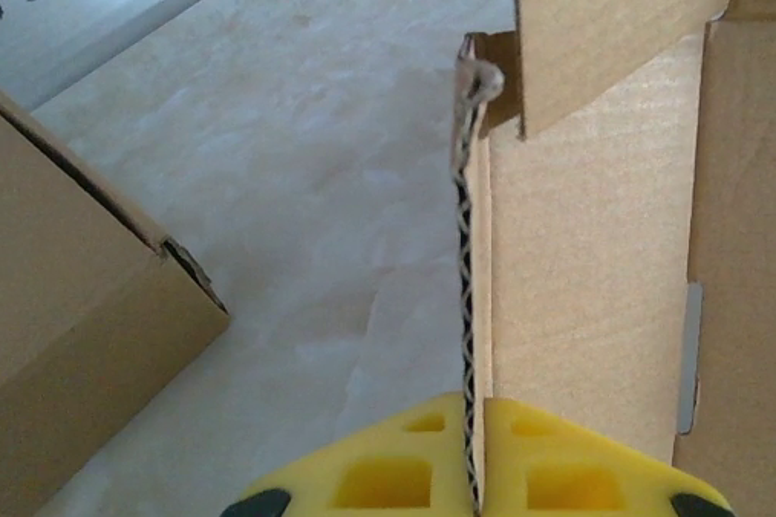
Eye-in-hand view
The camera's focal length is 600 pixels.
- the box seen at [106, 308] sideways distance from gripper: Left by 11.9 centimetres
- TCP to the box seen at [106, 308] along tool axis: 8.7 centimetres
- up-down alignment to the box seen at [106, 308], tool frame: Down by 4.0 centimetres
